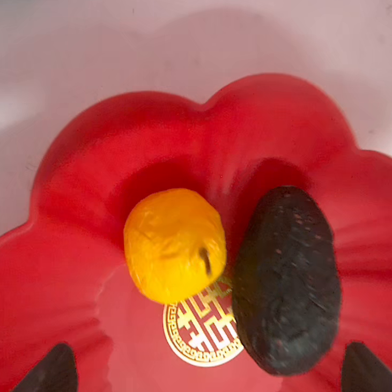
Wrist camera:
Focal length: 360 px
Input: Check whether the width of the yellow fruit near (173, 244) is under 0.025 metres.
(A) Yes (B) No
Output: (B)
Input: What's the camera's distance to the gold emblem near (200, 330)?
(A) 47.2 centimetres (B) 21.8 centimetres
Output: (B)
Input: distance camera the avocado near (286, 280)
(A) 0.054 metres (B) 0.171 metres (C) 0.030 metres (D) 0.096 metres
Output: (B)
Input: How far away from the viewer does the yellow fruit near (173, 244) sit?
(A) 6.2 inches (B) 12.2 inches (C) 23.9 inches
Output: (A)
